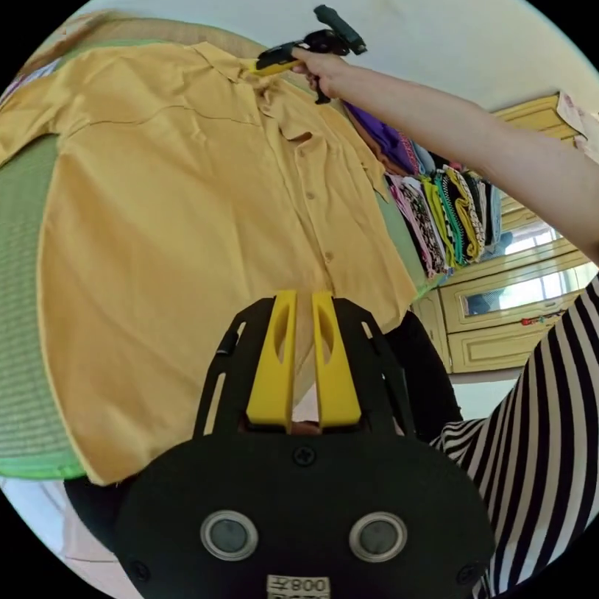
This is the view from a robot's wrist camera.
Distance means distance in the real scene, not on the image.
the spot at (279, 252) to the spot at (196, 189) straight line = 12.9 centimetres
distance camera to the spot at (255, 351) = 8.4 centimetres
sensor-to-spot at (279, 252) distance = 26.4 centimetres
measured depth of the spot at (353, 250) = 38.4 centimetres
the spot at (445, 330) → the spot at (391, 130) length = 146.1 centimetres
depth at the spot at (391, 130) = 59.0 centimetres
camera depth of the spot at (445, 330) = 140.5 centimetres
